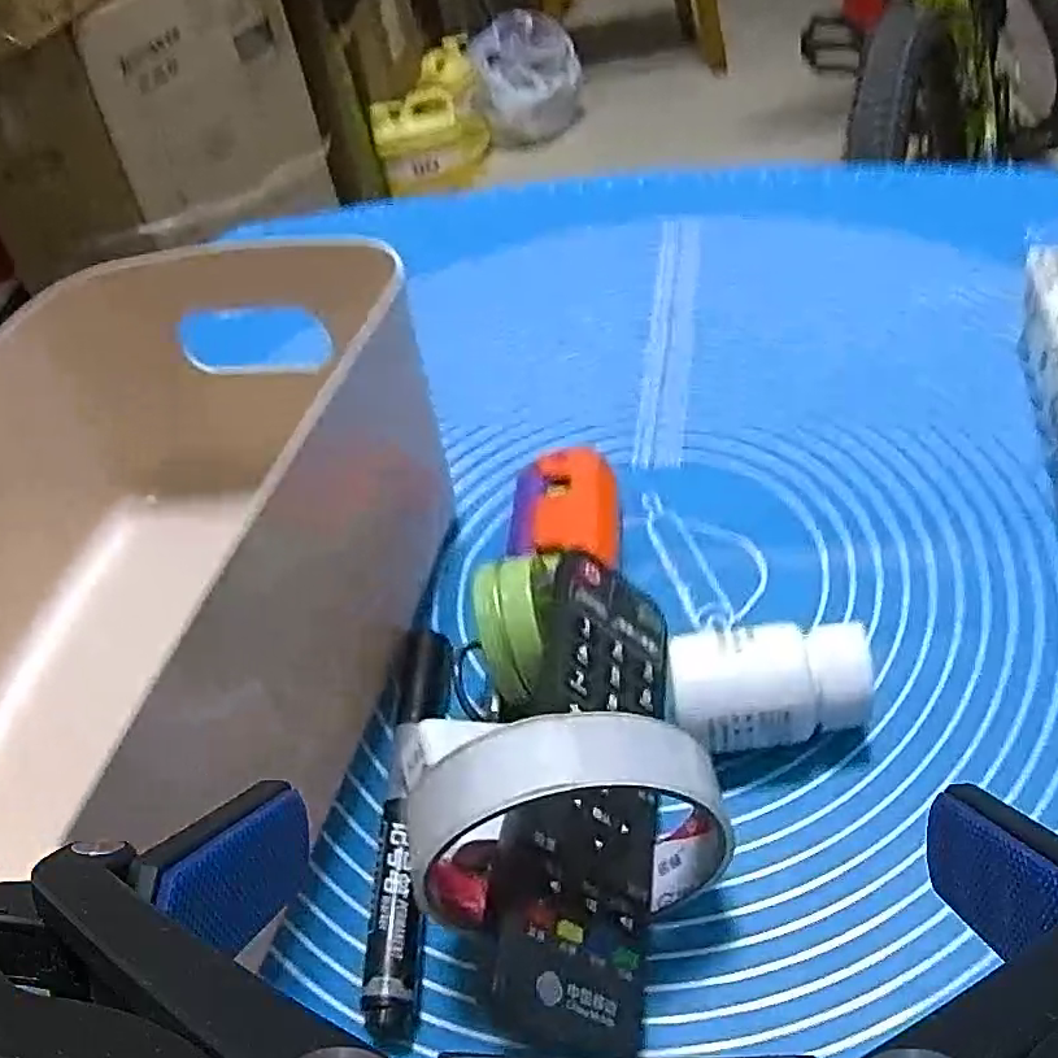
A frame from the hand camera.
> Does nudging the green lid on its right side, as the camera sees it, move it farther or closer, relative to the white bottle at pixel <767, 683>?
farther
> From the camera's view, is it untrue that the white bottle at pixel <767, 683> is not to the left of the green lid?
no
